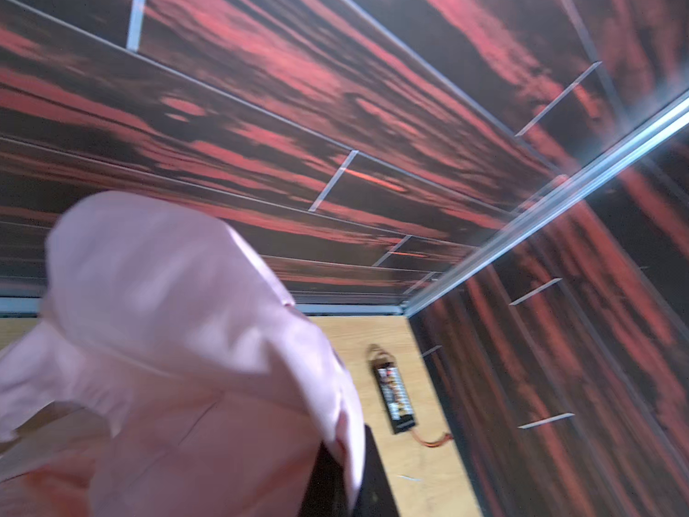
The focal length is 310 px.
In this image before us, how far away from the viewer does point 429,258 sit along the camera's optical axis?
71.7 cm

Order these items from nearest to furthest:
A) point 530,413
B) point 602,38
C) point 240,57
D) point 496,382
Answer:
1. point 240,57
2. point 602,38
3. point 530,413
4. point 496,382

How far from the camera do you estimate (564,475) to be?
0.602 metres

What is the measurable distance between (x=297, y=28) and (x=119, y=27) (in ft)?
0.427

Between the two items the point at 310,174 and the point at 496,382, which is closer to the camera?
the point at 310,174

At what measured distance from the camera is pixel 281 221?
0.450 metres

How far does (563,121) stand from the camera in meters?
0.465

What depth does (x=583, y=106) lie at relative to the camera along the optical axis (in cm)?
45.1

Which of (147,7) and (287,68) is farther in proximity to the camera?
(287,68)

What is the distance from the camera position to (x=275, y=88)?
0.295 m

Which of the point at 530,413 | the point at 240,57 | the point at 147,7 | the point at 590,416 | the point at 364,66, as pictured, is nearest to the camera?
the point at 147,7

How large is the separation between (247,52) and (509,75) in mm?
290

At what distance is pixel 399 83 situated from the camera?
32.9 centimetres

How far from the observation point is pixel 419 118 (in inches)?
14.72

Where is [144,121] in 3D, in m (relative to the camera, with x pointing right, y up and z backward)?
(-0.182, 0.115, -0.286)

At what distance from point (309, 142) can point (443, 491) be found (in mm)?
693

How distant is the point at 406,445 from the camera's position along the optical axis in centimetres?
65.2

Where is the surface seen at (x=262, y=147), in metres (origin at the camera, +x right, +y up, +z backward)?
(-0.089, 0.112, -0.341)

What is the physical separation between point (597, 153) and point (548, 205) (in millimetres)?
119

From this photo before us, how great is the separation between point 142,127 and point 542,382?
0.789 meters

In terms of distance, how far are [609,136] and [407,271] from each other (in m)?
0.432

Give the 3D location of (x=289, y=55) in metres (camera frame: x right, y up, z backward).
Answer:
(-0.048, 0.165, -0.276)

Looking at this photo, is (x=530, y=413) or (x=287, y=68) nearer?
(x=287, y=68)
